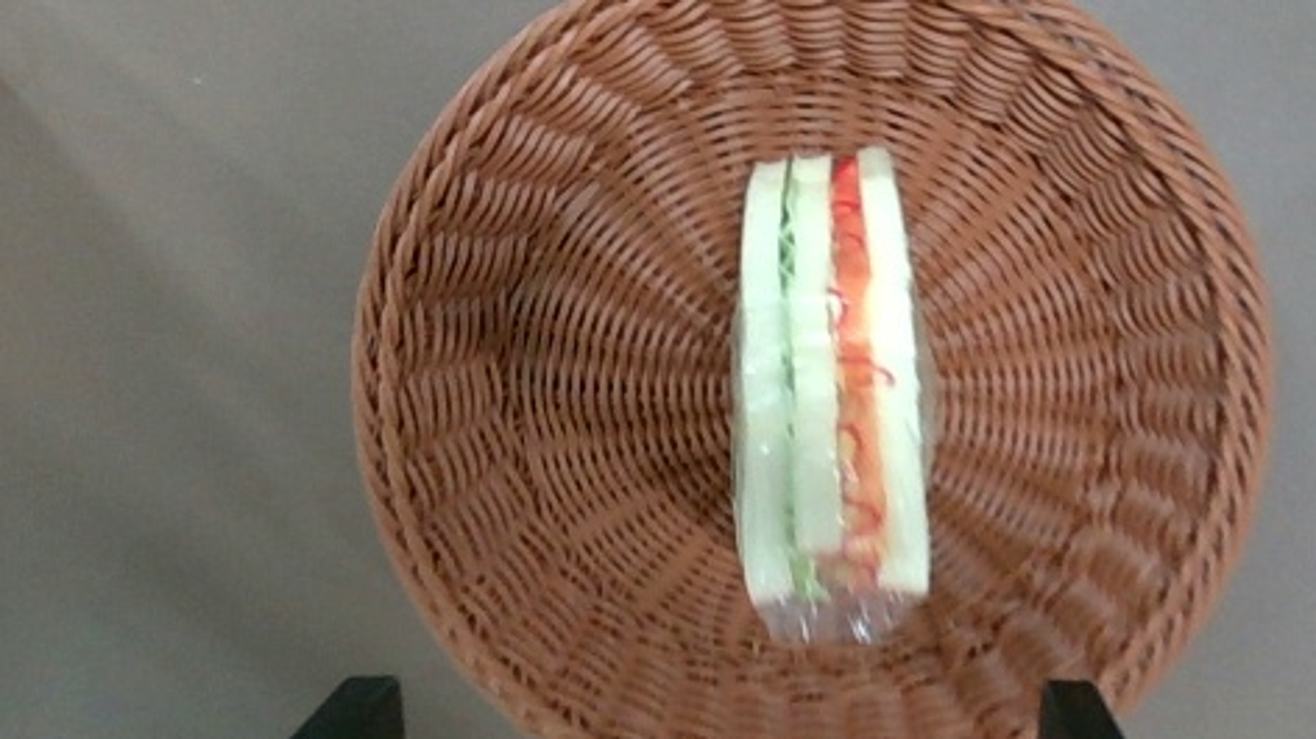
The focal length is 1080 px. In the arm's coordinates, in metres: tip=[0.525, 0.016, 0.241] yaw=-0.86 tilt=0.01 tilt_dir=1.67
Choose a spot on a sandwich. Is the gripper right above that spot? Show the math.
Sandwich: at (829, 397)
Where the gripper would land: (769, 463)
Gap right in the picture ≈ 0.017 m
Gap up in the picture ≈ 0.017 m
Picture right, in the arm's axes = (cos(yaw), sin(yaw)) = (cos(-0.86), sin(-0.86)) = (0.652, -0.758)
Picture up, in the arm's axes = (-sin(yaw), cos(yaw)) = (0.758, 0.652)
Move = gap right · picture right + gap up · picture up = 0.017 · (0.652, -0.758) + 0.017 · (0.758, 0.652) = (0.024, -0.002) m
Goal = tip + move = (0.525, 0.016) + (0.024, -0.002) = (0.549, 0.014) m
Length of the move = √(0.024² + (-0.002)²) = 0.024 m
Lined up (within 0.02 m)? 0.024 ≥ 0.02, so no
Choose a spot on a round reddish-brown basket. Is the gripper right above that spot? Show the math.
Round reddish-brown basket: at (542, 227)
Where the gripper would land: (769, 463)
Gap right in the picture ≈ -0.082 m
Gap up in the picture ≈ 0.061 m
Picture right, in the arm's axes = (cos(yaw), sin(yaw)) = (cos(-0.86), sin(-0.86)) = (0.652, -0.758)
Picture up, in the arm's axes = (-sin(yaw), cos(yaw)) = (0.758, 0.652)
Move = gap right · picture right + gap up · picture up = -0.082 · (0.652, -0.758) + 0.061 · (0.758, 0.652) = (-0.007, 0.102) m
Goal = tip + move = (0.525, 0.016) + (-0.007, 0.102) = (0.518, 0.118) m
Length of the move = √((-0.007)² + 0.102²) = 0.102 m
Lined up (within 0.02 m)? 0.102 ≥ 0.02, so no
